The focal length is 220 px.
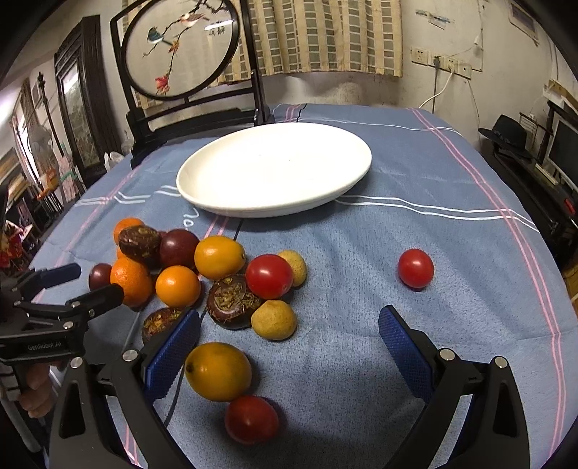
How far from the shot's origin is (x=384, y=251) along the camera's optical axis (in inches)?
7.21

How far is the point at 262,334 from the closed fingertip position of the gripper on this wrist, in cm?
2.7

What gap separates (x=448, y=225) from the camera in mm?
193

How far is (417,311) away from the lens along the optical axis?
0.14 m

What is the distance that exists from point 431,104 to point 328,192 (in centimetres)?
108.5

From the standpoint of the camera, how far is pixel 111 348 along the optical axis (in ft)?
0.45

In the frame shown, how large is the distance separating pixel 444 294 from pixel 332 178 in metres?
0.18

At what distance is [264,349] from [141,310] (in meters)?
0.12

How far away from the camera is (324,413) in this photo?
4.06 inches

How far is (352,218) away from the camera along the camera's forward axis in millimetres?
216

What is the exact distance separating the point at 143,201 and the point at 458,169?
50.1cm

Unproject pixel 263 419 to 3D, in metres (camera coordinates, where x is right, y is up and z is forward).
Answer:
(-0.014, -0.089, 0.088)

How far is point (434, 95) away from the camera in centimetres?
69.4

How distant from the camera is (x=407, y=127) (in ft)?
1.30

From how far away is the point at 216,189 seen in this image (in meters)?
0.27

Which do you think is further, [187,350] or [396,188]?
[396,188]

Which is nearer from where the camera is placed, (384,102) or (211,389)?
(211,389)

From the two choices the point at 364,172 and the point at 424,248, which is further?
the point at 364,172

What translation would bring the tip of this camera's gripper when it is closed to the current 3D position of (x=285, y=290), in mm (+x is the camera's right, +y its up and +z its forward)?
(-4, 8, 9)

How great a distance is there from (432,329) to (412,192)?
0.17 meters

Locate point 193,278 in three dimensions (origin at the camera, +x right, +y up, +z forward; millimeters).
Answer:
(-75, -25, 158)

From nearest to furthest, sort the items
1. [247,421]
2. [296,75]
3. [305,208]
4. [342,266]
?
1. [247,421]
2. [342,266]
3. [305,208]
4. [296,75]

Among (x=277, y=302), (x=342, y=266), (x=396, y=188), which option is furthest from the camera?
(x=396, y=188)

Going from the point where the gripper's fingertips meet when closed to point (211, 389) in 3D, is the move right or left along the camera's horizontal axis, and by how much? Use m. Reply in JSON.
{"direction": "left", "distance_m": 0.042}

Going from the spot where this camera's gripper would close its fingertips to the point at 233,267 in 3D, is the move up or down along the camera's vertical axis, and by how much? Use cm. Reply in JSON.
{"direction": "up", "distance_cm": 2.0}

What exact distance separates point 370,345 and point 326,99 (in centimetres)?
112.6

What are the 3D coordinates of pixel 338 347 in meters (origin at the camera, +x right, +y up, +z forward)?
(0.031, -0.067, 0.132)
